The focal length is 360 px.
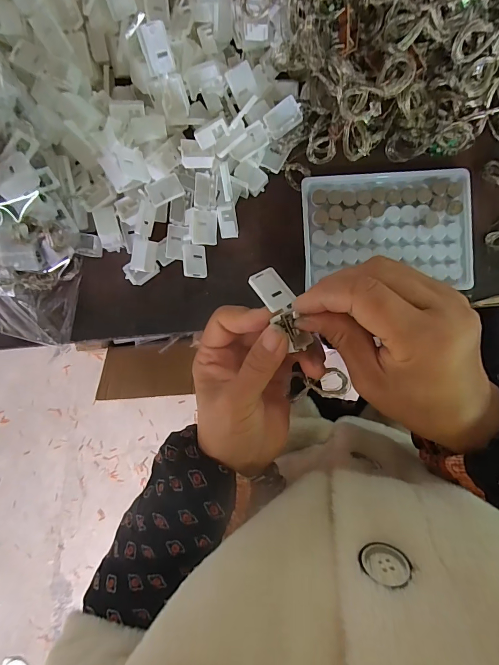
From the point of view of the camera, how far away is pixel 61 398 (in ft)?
3.457

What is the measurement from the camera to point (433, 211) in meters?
0.277

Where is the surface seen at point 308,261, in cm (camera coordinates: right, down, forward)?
(4.8, -5.7, 28.5)

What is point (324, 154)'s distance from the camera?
287 millimetres

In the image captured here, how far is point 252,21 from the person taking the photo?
247 mm

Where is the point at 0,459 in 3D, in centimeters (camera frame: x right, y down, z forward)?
(-75.1, 38.2, 107.0)

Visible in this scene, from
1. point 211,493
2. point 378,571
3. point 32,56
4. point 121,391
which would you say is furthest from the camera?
point 121,391

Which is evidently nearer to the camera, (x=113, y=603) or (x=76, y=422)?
(x=113, y=603)

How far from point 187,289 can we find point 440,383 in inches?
8.00

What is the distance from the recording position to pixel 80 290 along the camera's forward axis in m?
0.295

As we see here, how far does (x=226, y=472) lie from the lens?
0.787 ft

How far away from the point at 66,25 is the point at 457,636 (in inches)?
16.71

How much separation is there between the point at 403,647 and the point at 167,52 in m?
0.347

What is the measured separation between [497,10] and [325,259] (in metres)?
0.177

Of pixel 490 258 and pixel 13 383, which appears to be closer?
pixel 490 258

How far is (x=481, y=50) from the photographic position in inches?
8.99

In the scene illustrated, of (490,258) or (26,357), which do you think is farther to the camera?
(26,357)

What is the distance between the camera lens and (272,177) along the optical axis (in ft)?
0.964

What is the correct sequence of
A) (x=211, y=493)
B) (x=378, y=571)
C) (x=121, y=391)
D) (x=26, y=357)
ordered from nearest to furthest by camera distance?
(x=378, y=571)
(x=211, y=493)
(x=121, y=391)
(x=26, y=357)

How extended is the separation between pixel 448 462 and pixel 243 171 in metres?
0.252

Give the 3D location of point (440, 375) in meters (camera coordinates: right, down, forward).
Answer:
(0.091, 0.020, 0.169)

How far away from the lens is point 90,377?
1.046 metres

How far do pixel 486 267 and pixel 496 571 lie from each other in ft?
0.721
